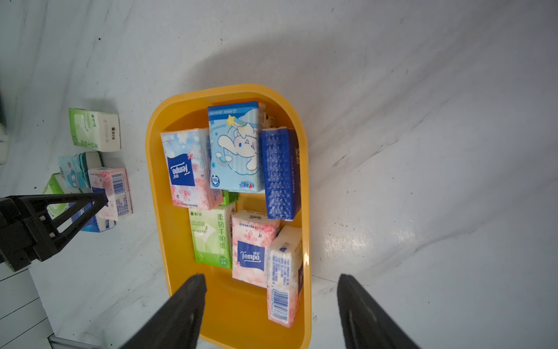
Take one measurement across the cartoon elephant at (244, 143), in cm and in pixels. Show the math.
Physical span ≈ 2.5 cm
Opposite edges: (236, 154), (255, 131)
Span in the image = √((255 - 236)² + (154 - 131)²) = 30 px
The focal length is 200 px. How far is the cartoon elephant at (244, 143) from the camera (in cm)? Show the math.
Distance from the camera = focal length × physical span / span in the image = 200 × 2.5 / 30 = 16.7 cm
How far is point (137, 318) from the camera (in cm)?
36.9
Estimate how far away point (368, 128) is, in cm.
18.2
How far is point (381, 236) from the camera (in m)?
0.195
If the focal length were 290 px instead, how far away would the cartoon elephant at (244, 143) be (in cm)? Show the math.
Distance from the camera = focal length × physical span / span in the image = 290 × 2.5 / 30 = 24.2 cm
